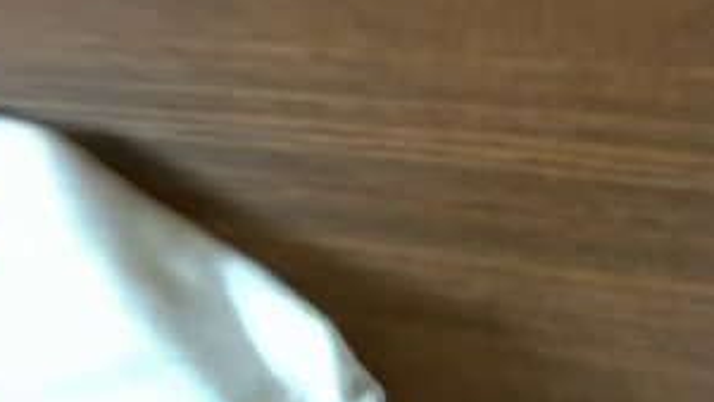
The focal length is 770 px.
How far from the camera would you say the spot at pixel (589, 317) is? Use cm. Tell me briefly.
Somewhere near 12.4 cm.
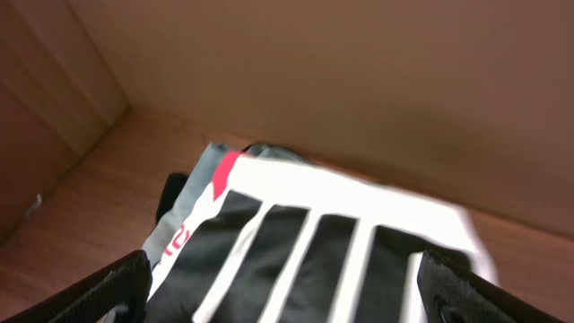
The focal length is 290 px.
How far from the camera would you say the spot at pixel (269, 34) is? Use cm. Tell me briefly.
Somewhere near 26.7 cm.
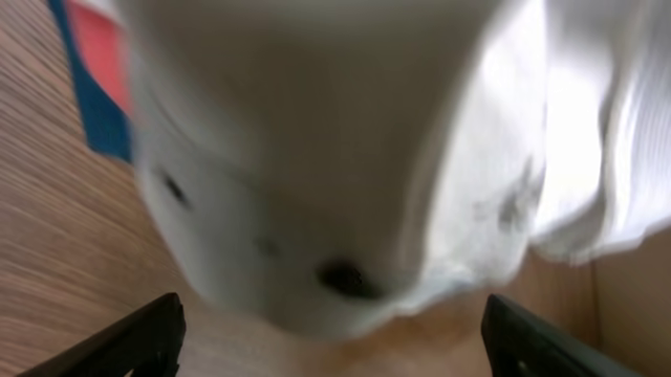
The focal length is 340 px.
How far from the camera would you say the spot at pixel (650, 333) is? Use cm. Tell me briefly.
Somewhere near 69.7 cm.
